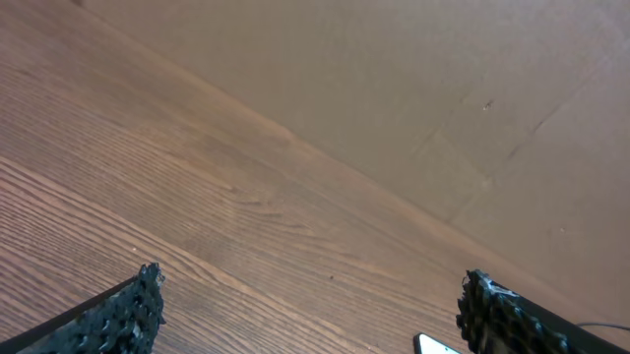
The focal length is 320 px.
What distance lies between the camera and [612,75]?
1.701 feet

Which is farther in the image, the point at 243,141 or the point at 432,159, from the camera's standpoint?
the point at 432,159

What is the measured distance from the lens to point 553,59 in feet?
1.703

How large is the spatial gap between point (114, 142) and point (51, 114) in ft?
0.215

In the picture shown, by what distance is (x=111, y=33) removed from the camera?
559 millimetres

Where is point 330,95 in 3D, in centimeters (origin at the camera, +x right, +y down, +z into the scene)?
(2.6, -15.1, 58.8)

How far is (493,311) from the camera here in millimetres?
82

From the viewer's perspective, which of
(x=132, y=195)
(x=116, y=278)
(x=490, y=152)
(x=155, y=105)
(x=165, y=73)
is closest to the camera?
(x=116, y=278)

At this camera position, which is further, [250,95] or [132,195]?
[250,95]

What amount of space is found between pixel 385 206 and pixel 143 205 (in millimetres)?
397

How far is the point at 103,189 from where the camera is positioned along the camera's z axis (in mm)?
295

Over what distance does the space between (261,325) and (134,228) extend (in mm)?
140

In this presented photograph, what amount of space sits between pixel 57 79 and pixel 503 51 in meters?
0.646

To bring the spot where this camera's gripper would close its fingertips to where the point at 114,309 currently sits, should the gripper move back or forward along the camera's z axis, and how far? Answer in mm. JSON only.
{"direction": "back", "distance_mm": 21}

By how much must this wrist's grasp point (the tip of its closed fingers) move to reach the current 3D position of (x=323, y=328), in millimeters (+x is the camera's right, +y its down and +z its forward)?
(8, 108, 204)

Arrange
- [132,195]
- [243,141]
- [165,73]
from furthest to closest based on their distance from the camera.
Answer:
1. [165,73]
2. [243,141]
3. [132,195]

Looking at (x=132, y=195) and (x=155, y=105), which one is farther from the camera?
(x=155, y=105)

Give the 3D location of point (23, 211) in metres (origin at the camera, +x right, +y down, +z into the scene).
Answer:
(-0.224, 0.026, 0.242)

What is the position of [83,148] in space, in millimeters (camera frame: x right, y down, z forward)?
(-236, -29, 321)

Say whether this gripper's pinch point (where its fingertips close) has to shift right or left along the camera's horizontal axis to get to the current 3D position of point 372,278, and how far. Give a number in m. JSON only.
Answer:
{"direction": "right", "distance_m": 0.071}

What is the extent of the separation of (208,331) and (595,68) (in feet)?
2.207

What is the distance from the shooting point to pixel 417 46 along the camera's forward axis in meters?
0.536

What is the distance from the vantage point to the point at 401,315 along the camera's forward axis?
14.58 inches

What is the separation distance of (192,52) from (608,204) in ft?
2.759

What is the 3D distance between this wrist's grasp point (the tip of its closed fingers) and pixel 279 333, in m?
0.205

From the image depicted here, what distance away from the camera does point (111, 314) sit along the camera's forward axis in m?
0.073

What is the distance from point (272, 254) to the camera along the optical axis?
0.342 metres
